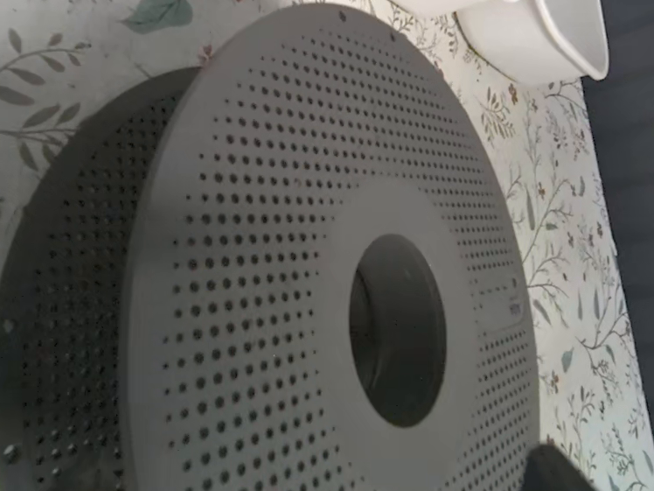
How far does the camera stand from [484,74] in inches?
17.49

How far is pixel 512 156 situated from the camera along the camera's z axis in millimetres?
462

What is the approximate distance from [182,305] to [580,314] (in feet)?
1.522

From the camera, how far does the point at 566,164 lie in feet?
1.818

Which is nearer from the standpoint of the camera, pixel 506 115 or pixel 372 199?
pixel 372 199

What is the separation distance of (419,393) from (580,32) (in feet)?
1.290

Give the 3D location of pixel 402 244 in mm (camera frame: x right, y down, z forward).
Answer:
(26, -2, 206)

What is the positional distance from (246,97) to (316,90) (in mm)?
30

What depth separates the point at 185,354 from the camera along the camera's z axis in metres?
0.127

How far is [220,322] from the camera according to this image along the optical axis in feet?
0.444

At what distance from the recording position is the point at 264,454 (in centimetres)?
14.2

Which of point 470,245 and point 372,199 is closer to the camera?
point 372,199

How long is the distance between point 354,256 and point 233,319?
0.169 feet

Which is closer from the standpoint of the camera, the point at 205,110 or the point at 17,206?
the point at 205,110

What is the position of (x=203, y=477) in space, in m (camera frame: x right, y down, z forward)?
(-0.025, 0.043, 0.128)

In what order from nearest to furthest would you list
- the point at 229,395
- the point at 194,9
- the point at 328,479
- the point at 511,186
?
the point at 229,395 → the point at 328,479 → the point at 194,9 → the point at 511,186

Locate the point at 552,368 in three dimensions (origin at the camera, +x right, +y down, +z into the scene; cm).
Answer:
(16.4, 8.0, 45.3)

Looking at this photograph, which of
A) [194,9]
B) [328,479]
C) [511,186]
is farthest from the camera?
[511,186]

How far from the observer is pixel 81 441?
175 millimetres

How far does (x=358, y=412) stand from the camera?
17.0cm

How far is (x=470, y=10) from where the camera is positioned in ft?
1.309

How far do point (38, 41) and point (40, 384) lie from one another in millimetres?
95

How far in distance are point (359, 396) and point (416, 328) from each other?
0.058 m
